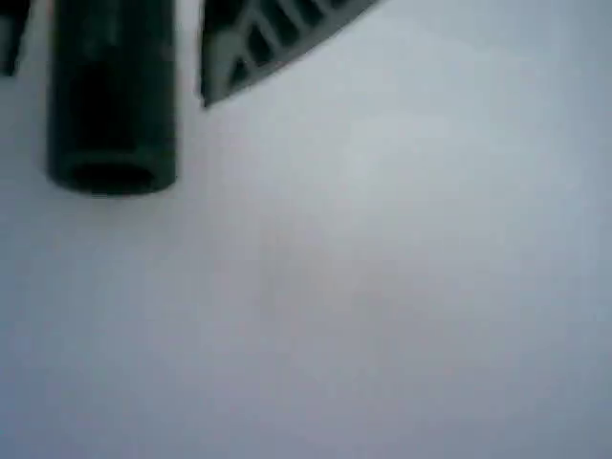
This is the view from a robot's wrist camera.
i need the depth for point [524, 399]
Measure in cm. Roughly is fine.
The depth is 17 cm.

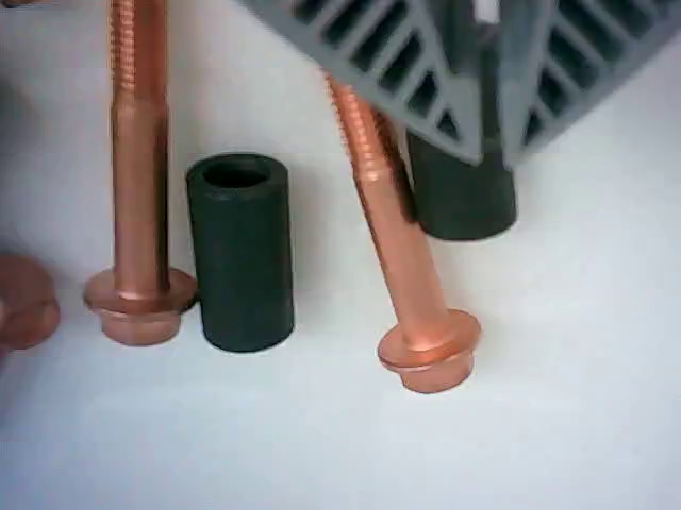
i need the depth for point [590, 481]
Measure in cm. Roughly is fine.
The depth is 16 cm.

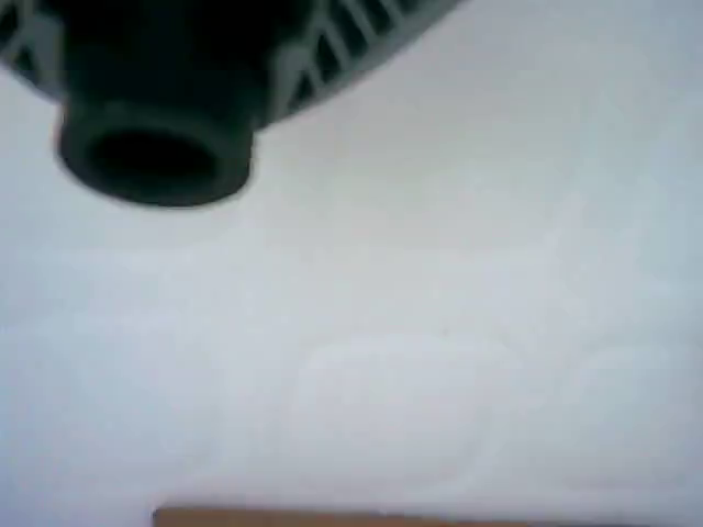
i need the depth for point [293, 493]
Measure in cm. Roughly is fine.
The depth is 17 cm.

